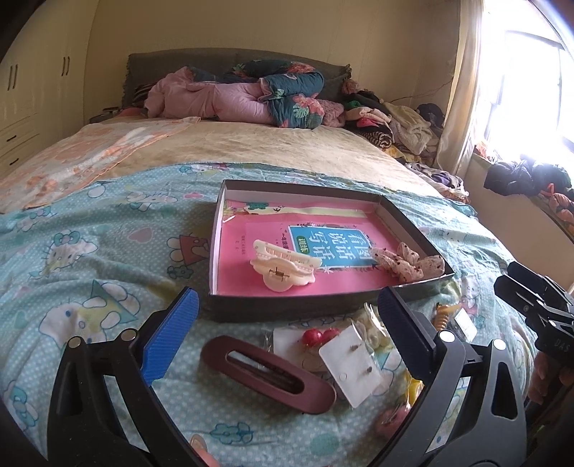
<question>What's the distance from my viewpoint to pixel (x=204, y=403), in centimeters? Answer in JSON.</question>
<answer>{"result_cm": 11}</answer>
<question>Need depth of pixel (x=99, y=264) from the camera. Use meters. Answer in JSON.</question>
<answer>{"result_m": 0.18}</answer>
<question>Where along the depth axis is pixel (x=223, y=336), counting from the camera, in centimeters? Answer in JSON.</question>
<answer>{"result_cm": 16}</answer>
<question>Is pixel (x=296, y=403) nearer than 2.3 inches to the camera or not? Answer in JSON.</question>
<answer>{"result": false}</answer>
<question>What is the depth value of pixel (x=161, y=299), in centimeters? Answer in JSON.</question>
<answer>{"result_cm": 18}</answer>
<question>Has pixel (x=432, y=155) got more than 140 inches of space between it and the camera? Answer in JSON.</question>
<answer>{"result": false}</answer>
